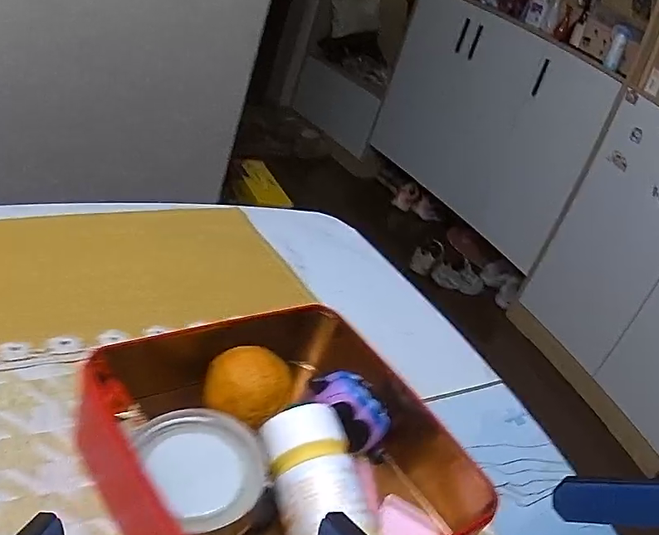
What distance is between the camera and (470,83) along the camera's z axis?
7.544 ft

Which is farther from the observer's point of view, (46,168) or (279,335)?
(46,168)

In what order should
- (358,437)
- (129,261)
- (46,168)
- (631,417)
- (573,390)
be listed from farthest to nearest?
(573,390)
(631,417)
(46,168)
(129,261)
(358,437)

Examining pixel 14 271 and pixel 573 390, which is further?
pixel 573 390

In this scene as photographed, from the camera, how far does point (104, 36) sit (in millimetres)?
1101

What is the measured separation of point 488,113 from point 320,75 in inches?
40.39

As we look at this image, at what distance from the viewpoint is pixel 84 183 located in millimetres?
1257

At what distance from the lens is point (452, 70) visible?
7.724ft

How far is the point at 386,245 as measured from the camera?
2.37 metres

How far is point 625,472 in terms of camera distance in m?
1.76

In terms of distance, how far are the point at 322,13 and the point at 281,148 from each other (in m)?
0.79

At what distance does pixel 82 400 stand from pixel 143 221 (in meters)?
0.28

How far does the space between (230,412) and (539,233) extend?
1980mm

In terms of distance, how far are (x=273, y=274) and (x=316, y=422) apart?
24.4cm

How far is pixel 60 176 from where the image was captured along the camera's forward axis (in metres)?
1.21

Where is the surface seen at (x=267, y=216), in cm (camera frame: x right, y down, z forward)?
(-6.3, -5.3, 64.2)

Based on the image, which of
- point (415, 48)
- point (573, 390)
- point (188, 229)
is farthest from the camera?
point (415, 48)

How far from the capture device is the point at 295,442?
1.024 ft

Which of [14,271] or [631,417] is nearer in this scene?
[14,271]

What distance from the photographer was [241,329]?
0.38 meters

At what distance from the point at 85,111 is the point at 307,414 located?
1.04 m

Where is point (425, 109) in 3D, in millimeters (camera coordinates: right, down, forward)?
(408, -649, 2490)

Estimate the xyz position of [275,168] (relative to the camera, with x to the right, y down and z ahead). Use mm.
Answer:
(-220, -422, 2634)
